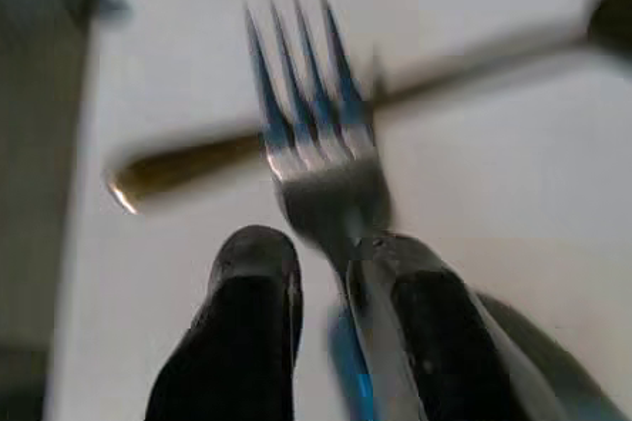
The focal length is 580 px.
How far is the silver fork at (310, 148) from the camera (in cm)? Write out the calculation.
True size: about 2.6 cm
Edges: (268, 158), (374, 134)
Apparent size = sqrt((374 - 268)^2 + (158 - 134)^2) = 109 px
Depth = focal length * true size / apparent size = 580 * 2.6 / 109 = 13.8 cm
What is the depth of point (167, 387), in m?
0.065
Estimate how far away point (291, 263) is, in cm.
9.5
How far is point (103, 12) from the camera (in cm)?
19.1
